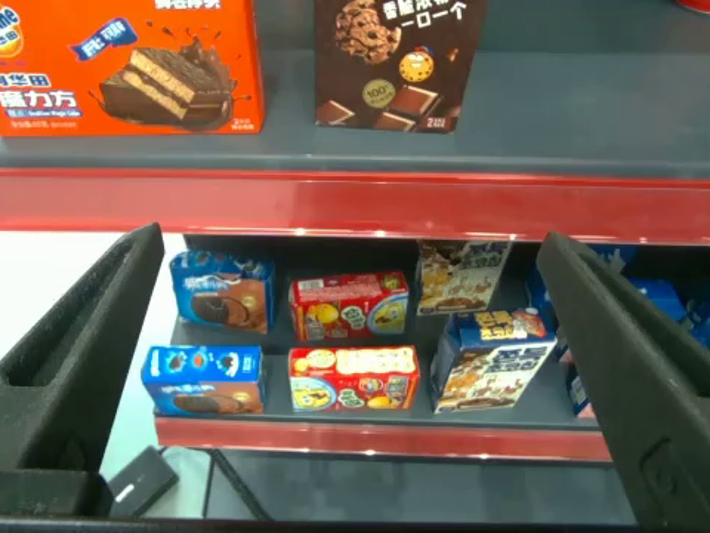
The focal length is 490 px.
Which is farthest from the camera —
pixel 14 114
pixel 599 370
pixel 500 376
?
pixel 500 376

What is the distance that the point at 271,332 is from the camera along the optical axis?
628mm

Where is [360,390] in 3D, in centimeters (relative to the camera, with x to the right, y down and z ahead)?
(0.5, 13.5, 53.6)

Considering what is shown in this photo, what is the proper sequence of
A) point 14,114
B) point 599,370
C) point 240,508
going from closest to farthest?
point 599,370
point 14,114
point 240,508

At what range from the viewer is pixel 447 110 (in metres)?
0.278

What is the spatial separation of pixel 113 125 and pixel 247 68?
89 millimetres

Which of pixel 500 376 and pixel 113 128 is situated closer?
pixel 113 128

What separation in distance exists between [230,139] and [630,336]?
0.232m

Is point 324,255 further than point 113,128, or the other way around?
point 324,255

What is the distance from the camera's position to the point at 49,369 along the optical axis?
0.080 metres

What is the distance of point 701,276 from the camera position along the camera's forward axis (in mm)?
616

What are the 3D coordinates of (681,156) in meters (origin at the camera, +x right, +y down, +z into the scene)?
(0.186, -0.063, 0.297)

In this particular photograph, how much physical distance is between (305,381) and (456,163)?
32.1 cm

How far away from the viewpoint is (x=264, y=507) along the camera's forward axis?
2.548ft

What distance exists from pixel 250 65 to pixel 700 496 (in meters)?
0.245

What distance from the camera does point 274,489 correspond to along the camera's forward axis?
793 millimetres

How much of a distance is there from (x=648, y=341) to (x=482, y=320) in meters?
0.406

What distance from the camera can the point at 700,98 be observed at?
13.40 inches

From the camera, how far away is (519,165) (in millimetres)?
281

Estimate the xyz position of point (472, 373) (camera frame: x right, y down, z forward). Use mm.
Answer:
(119, 110, 511)

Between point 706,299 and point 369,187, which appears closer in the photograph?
point 369,187

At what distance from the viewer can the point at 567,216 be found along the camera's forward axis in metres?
0.290

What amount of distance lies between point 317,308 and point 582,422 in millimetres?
326
